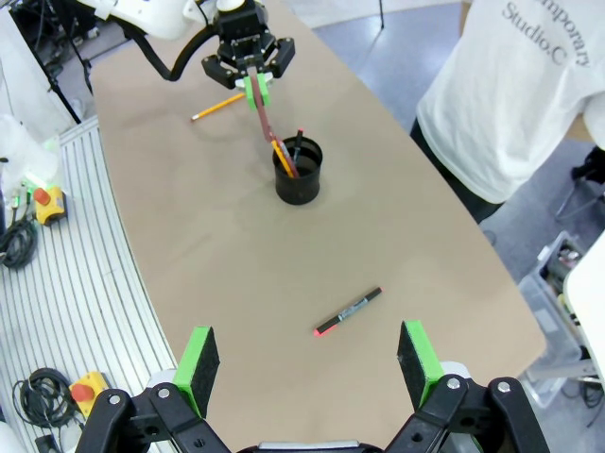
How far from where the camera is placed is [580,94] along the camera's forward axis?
1.339 ft

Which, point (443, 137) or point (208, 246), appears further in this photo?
point (443, 137)

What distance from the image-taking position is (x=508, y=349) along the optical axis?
1.715 ft

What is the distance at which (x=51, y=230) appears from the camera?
749mm

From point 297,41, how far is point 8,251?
0.982 m

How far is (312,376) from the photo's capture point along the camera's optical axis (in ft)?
1.693

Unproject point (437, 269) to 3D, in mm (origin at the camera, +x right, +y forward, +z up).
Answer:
(240, 580, -62)

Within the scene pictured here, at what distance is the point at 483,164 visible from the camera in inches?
27.24

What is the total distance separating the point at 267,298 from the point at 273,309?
21 millimetres

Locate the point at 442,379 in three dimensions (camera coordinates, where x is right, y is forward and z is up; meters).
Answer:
(0.043, 0.092, -0.044)

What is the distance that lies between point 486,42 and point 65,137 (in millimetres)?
1151

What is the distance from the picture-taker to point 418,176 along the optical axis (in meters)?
0.650

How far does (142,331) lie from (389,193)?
590 millimetres

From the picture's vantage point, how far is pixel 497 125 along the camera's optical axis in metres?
0.589

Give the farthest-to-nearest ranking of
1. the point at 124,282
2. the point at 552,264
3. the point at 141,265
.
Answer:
the point at 552,264 → the point at 124,282 → the point at 141,265

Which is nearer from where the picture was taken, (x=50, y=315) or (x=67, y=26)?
(x=50, y=315)

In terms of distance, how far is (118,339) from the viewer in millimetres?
661

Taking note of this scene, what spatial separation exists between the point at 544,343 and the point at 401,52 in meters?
2.220

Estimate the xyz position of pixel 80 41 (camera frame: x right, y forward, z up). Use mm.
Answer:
(-1943, 2208, 1700)

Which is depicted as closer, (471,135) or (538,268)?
(471,135)

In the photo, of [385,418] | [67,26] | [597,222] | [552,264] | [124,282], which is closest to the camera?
[385,418]

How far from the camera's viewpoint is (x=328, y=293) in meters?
0.566

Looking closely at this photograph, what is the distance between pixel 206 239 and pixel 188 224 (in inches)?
1.91
